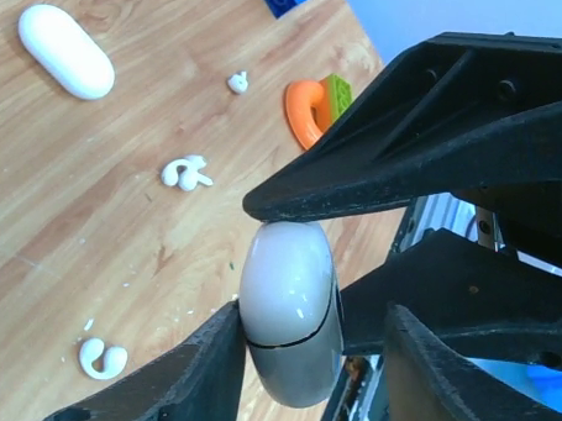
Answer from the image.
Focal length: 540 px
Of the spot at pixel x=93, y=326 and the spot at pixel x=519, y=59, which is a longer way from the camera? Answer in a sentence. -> Measured from the camera, the farther of the spot at pixel x=93, y=326 and the spot at pixel x=519, y=59 is the spot at pixel x=93, y=326.
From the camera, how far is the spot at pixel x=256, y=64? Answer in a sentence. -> The camera sees the spot at pixel x=256, y=64 at a depth of 553 mm.
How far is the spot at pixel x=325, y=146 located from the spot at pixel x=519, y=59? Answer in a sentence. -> The distance of the spot at pixel x=325, y=146 from the spot at pixel x=519, y=59 is about 58 mm.
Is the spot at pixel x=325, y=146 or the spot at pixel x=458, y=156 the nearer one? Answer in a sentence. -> Of the spot at pixel x=325, y=146 and the spot at pixel x=458, y=156, the lower depth value goes to the spot at pixel x=458, y=156.
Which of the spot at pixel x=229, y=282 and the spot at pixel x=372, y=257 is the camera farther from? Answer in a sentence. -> When the spot at pixel x=229, y=282 and the spot at pixel x=372, y=257 are compared by camera distance, the farther is the spot at pixel x=372, y=257.
